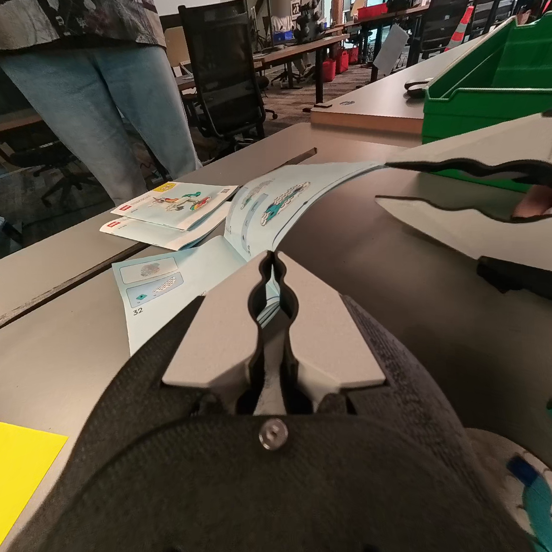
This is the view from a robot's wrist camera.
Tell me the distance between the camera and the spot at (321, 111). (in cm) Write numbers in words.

fifty-four centimetres

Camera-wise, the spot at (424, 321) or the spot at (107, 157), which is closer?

the spot at (424, 321)

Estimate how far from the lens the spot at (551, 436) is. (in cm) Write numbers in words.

twelve centimetres

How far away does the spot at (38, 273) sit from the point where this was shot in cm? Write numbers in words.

thirty centimetres

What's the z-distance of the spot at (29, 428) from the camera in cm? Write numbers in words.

seventeen centimetres

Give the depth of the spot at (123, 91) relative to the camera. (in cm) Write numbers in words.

seventy centimetres

